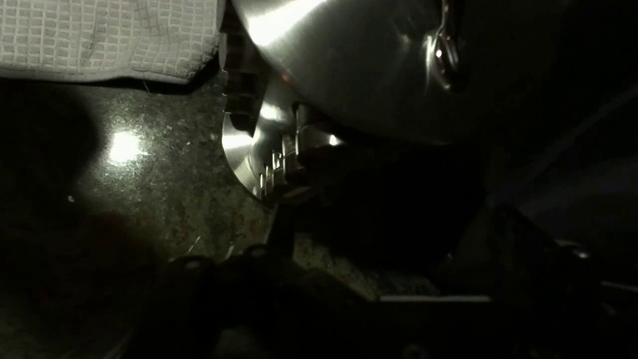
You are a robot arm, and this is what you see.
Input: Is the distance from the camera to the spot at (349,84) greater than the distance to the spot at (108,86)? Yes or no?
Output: no
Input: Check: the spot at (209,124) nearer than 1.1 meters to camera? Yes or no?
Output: yes
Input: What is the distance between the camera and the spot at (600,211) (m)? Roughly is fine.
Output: 0.30 meters
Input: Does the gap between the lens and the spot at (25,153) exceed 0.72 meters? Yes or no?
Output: no
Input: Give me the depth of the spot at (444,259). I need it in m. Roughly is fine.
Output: 0.52 meters
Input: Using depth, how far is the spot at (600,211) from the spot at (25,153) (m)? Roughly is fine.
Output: 0.58 meters
